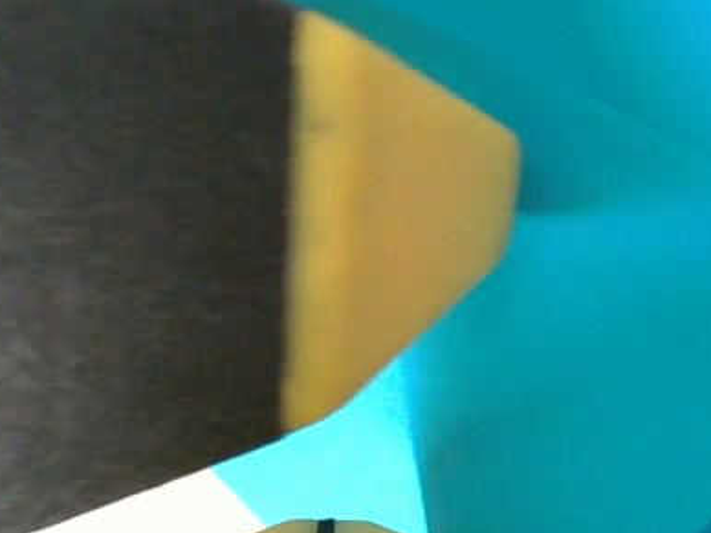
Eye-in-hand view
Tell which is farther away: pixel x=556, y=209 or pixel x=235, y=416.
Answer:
pixel x=556, y=209
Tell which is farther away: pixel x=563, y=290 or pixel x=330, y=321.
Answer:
pixel x=563, y=290
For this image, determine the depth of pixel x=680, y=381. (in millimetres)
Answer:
89
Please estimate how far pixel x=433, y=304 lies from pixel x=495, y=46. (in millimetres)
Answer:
40
